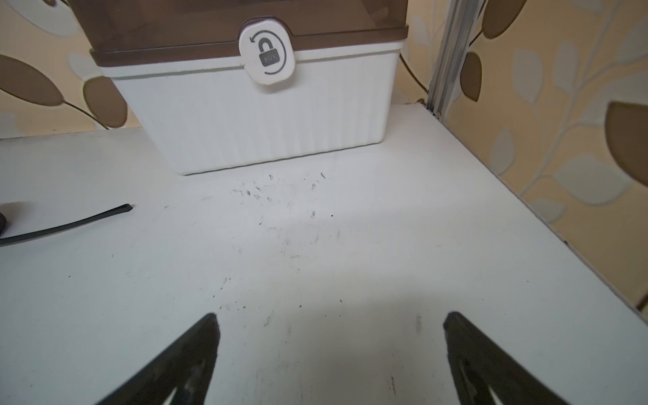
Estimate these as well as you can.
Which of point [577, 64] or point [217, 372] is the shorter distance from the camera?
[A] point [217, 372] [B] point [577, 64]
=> [A]
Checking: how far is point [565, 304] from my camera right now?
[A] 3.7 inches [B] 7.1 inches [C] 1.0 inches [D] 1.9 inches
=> [B]
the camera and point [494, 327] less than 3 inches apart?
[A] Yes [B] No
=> [B]
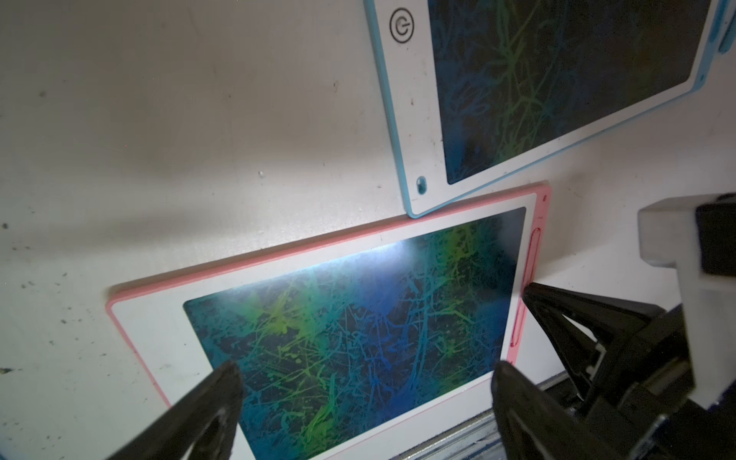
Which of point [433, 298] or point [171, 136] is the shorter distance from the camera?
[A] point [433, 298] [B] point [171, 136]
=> [B]
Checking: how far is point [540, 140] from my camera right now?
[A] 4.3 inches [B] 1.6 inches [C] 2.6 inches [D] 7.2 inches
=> [D]
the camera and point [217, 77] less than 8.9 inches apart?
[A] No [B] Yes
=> [B]
